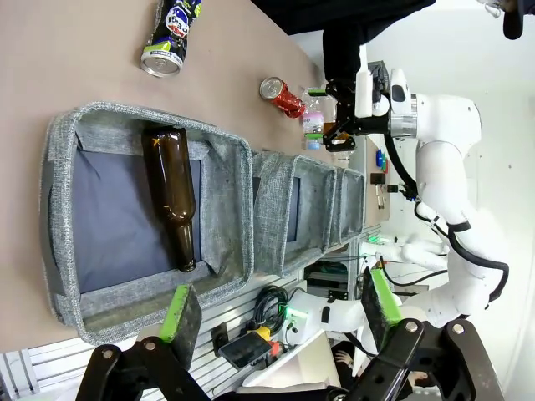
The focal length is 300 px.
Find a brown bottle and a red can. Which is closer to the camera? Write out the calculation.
Brown bottle: pixel (165, 156), depth ≈ 34.1 cm
Red can: pixel (273, 88), depth ≈ 58.8 cm
Compare the depths: 34.1 < 58.8
Answer: brown bottle
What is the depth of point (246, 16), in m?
0.545
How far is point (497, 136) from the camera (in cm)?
265.0
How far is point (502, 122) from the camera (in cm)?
260.5
